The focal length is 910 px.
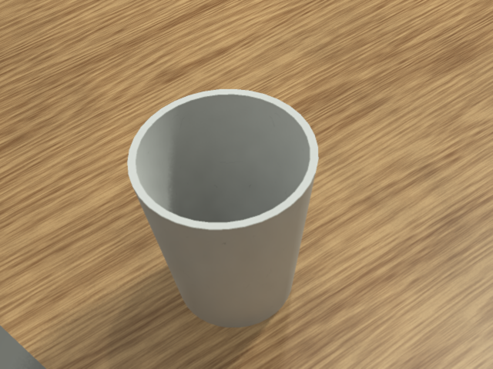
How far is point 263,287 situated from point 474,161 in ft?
0.457

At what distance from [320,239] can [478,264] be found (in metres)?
0.070

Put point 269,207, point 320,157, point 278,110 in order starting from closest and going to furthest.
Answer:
point 278,110 → point 269,207 → point 320,157

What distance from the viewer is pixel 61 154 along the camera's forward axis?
45.6 centimetres

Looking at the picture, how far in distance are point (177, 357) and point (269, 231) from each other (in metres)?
0.082

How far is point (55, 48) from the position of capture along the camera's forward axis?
0.510 m

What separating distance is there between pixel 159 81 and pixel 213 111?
12.9cm

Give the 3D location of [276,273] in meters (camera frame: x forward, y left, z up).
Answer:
(0.357, -0.012, -0.035)

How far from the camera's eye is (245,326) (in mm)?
384

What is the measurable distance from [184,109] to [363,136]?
0.407 feet

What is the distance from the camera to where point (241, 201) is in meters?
0.398

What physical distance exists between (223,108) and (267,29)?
0.158 meters

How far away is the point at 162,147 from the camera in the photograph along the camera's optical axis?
36.2 centimetres

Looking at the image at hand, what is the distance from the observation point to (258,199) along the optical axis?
1.293ft

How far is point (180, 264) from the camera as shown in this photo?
34.9 centimetres

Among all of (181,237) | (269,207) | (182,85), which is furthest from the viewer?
(182,85)

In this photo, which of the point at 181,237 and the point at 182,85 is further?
the point at 182,85

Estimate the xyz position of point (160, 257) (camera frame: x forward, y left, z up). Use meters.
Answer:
(0.410, 0.039, -0.033)

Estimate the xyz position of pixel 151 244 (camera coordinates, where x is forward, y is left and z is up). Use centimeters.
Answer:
(41.5, 4.3, -2.8)

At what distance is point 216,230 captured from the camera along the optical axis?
0.317 m

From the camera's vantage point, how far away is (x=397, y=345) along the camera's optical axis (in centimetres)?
37.4

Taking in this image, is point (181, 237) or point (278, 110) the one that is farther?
point (278, 110)
